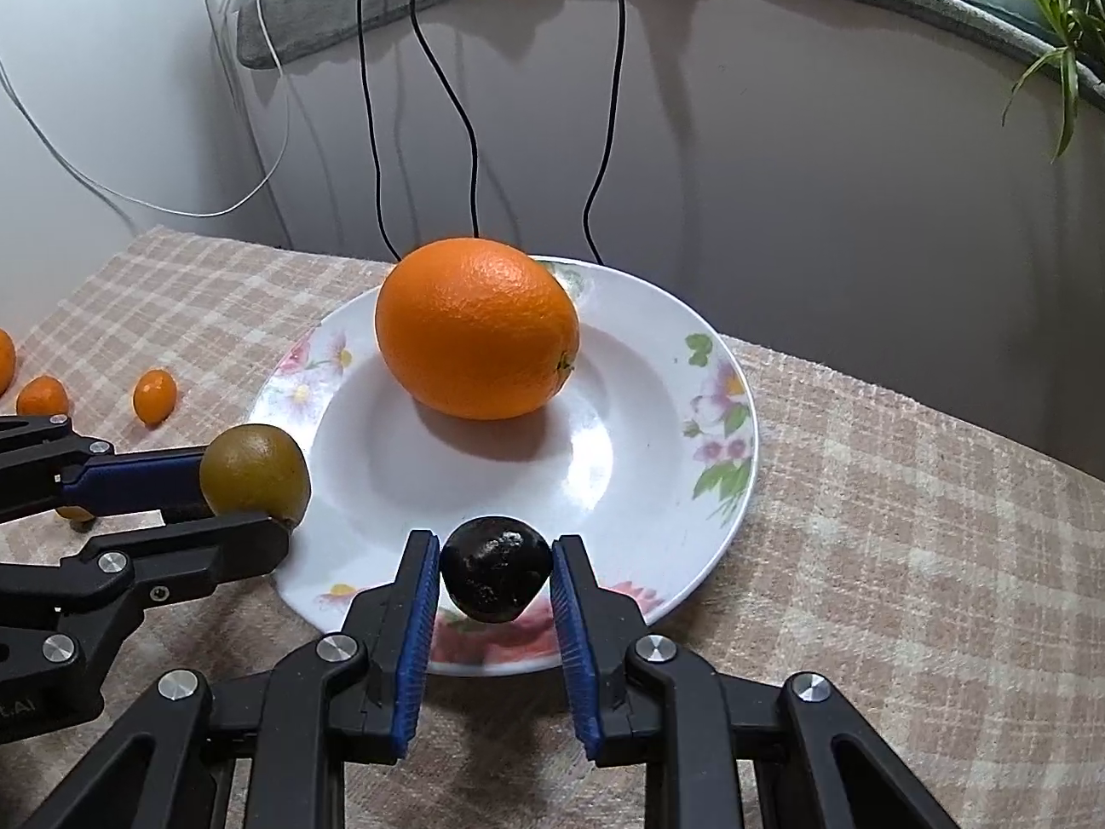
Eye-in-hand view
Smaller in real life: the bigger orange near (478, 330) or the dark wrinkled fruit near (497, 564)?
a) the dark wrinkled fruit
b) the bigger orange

a

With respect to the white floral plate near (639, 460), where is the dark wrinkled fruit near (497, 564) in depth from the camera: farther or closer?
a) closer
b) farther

a

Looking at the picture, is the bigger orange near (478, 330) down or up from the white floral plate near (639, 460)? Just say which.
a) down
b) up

b

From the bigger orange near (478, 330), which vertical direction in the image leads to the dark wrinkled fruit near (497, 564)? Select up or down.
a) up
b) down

b

